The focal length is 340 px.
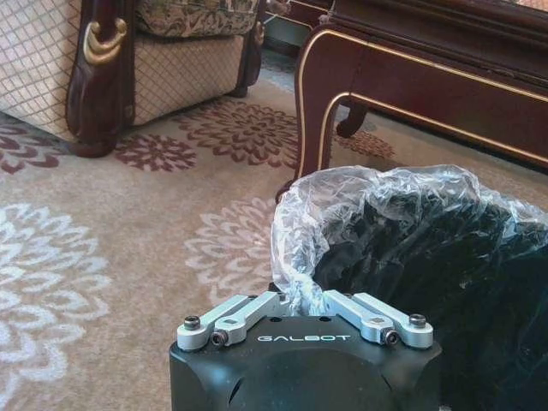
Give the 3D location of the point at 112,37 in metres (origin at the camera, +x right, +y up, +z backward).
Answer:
(-0.346, 0.369, -0.713)

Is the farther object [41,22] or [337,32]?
[41,22]

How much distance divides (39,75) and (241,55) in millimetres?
816

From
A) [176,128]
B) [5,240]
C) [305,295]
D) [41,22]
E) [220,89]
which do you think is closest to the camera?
[305,295]

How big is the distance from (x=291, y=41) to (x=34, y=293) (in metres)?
2.62

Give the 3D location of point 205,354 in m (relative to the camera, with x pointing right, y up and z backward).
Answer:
(-0.027, -0.057, -0.133)

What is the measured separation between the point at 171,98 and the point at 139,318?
2.424 feet

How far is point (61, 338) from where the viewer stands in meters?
0.46

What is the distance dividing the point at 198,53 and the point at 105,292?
2.682 feet

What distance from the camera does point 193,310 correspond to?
0.54m

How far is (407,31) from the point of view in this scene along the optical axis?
57.2 cm

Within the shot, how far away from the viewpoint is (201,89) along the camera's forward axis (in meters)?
1.17

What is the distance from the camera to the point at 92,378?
42.6cm

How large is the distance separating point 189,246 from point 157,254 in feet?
0.21

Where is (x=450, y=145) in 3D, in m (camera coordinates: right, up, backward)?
(0.884, 0.323, -1.684)

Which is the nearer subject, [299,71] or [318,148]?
[299,71]

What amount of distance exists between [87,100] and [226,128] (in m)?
0.53

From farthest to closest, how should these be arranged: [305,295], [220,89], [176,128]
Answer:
[220,89]
[176,128]
[305,295]

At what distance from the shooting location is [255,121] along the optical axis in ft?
4.30

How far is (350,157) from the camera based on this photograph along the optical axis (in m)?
1.25

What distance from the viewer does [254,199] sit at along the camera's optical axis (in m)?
0.86

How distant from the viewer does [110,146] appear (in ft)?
2.81

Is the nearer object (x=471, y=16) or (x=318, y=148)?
(x=471, y=16)
